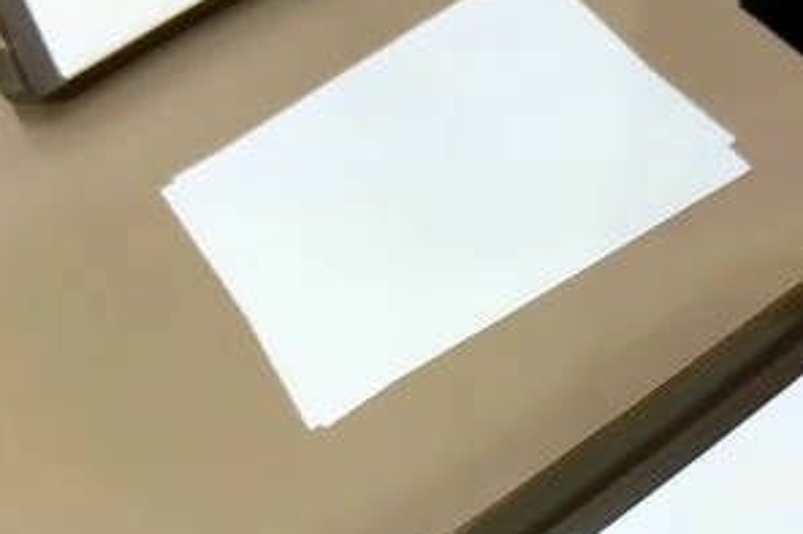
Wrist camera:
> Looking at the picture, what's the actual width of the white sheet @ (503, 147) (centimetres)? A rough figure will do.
29 centimetres.
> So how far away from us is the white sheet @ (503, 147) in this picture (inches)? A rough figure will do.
23 inches.
